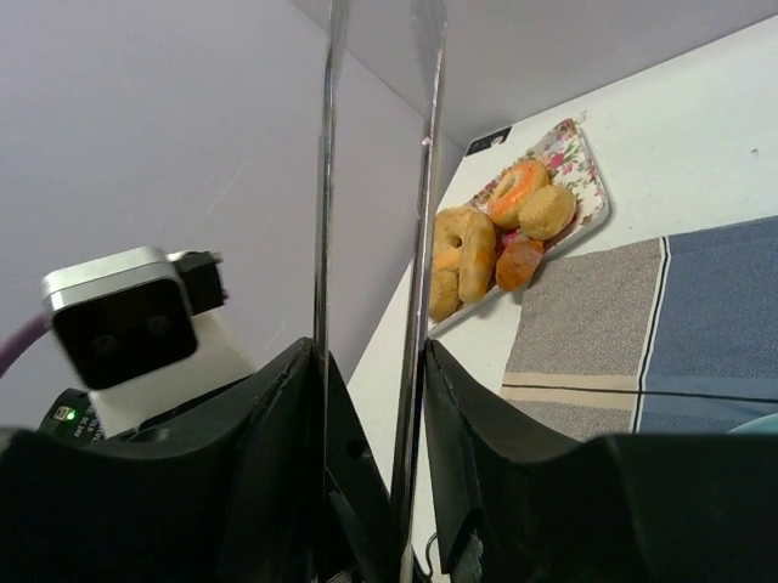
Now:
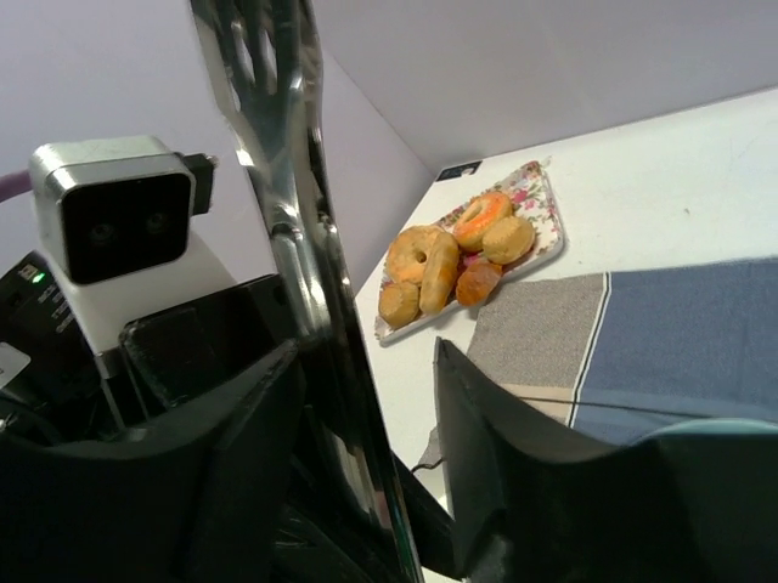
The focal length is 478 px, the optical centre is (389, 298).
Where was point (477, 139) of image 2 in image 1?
[504, 104]
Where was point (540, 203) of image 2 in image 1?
[579, 165]
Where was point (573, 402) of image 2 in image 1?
[638, 392]
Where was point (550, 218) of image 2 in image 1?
[591, 180]
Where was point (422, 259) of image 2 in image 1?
[458, 243]
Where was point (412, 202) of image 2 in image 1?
[443, 182]
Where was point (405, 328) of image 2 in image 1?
[447, 320]
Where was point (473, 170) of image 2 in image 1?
[503, 138]
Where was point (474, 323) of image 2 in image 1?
[519, 309]
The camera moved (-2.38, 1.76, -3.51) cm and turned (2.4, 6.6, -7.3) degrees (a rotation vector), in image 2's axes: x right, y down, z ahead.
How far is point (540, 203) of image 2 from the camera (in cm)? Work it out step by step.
In image 1: (579, 165)
Lens distortion: small
With the camera's turn undone = (579, 165) rotated by (-2.4, -6.6, 7.3) degrees = (530, 212)
Shift in x = 530 - 540 = -10 px
Pixels from centre = 530 - 389 = 141 px
Depth = (focal length · move right - pixels from centre · move ahead) / shift = (478 · (-2.38) - 141 · (-3.51)) / (-10) = (-1137.64 - (-494.91)) / (-10) = -642.73 / (-10) = 64.3 cm
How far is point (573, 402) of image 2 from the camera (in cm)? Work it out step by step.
In image 1: (638, 392)
Lens distortion: small
With the camera's turn undone = (638, 392) rotated by (-2.4, -6.6, 7.3) degrees = (560, 434)
Shift in y = 434 - 402 = 32 px
Pixels from centre = 434 - 298 = 136 px
Depth = (focal length · move down - pixels from centre · move ahead) / shift = (478 · 1.76 - 136 · (-3.51)) / 32 = (841.28 - (-477.36)) / 32 = 1318.64 / 32 = 41.2 cm
